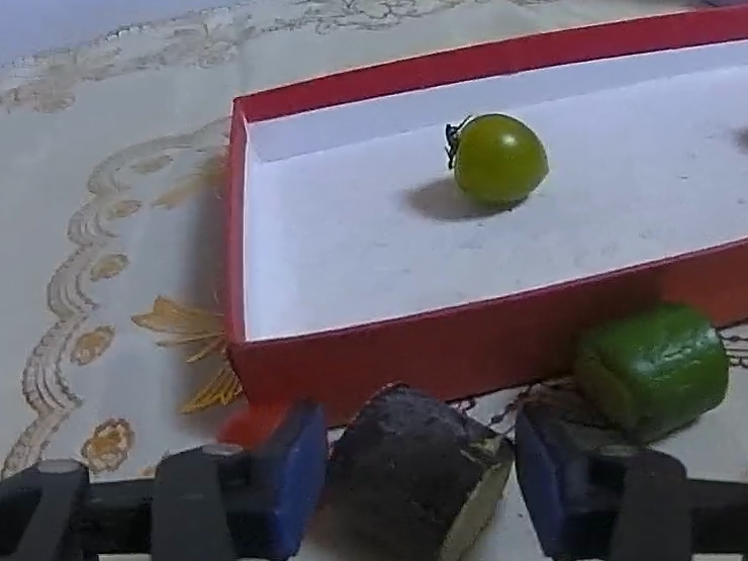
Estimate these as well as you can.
Operator: I'm curious how wide the green tomato is. Give it in cm.
Robot: Approx. 3.7 centimetres.
Operator: depth of the red tray
Give it in cm.
Robot: Approx. 19.5 centimetres.
Operator: How far from the camera would you say the green tomato is (cm)?
Robot: Approx. 27.1 centimetres.
